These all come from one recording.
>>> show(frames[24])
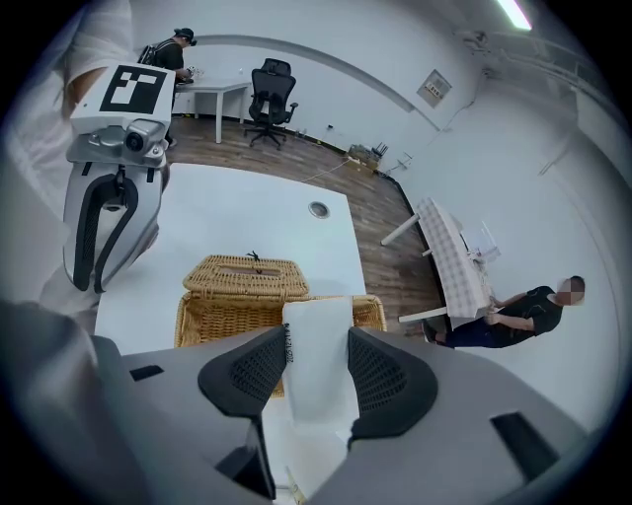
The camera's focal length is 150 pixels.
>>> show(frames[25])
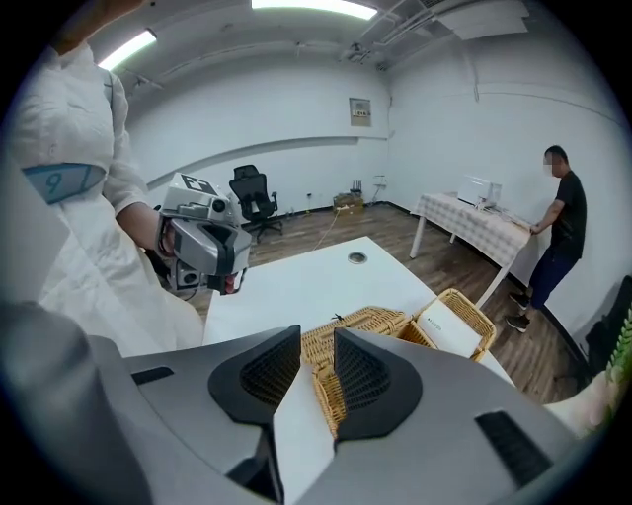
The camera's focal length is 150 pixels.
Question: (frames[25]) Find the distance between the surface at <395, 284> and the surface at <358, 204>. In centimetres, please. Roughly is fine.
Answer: 275

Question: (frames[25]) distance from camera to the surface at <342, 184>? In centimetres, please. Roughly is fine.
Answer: 282

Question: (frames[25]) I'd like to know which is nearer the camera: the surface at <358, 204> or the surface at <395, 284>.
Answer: surface at <395, 284>

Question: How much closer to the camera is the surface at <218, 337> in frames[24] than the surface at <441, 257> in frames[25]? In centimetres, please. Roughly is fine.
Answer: 136

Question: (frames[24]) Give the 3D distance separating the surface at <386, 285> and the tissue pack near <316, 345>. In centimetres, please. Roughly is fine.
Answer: 160

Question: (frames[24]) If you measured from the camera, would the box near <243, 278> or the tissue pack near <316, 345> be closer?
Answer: tissue pack

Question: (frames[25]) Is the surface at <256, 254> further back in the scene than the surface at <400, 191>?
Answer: No.

